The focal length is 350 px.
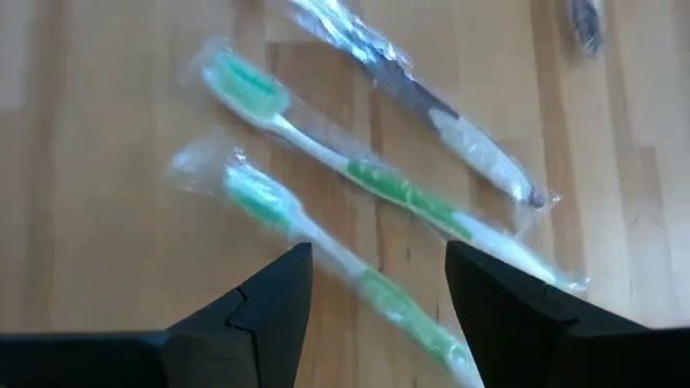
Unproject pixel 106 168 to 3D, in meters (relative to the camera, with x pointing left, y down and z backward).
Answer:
(0.088, -0.009, -0.123)

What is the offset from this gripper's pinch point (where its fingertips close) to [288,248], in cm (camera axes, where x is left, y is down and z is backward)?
(3.5, 0.3, -2.5)

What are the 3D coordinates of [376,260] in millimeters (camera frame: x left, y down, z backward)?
(-10, 27, -141)

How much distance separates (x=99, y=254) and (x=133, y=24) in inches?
3.41

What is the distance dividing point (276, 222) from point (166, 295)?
0.152 ft

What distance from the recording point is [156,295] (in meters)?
0.12

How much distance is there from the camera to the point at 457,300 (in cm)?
9.6

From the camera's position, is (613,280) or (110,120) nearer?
(110,120)

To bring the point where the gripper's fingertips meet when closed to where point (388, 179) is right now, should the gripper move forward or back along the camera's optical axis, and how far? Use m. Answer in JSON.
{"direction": "forward", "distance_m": 0.034}

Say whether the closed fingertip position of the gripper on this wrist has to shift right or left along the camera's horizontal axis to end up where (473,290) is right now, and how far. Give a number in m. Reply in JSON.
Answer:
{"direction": "right", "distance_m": 0.020}

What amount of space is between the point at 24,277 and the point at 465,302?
0.14 m

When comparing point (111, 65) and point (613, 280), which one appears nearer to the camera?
point (111, 65)

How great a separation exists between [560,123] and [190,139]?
16.5cm

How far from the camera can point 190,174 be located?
130mm

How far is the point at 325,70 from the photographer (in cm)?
14.4

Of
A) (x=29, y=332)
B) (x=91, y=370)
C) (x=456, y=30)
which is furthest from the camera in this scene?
(x=456, y=30)

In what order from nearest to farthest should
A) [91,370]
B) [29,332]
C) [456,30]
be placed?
[91,370]
[29,332]
[456,30]

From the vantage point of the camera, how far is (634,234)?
0.17 m

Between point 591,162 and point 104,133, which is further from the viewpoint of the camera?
point 591,162

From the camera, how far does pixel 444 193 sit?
0.489ft

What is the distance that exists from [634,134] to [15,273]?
26.7 cm

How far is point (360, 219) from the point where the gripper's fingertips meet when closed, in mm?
34

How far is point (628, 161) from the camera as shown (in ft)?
0.56

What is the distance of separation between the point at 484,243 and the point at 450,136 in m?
0.05

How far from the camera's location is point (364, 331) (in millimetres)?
138

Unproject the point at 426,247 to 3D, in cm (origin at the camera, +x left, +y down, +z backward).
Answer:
(-3.1, 2.2, -14.6)

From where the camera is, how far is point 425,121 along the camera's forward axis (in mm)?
150
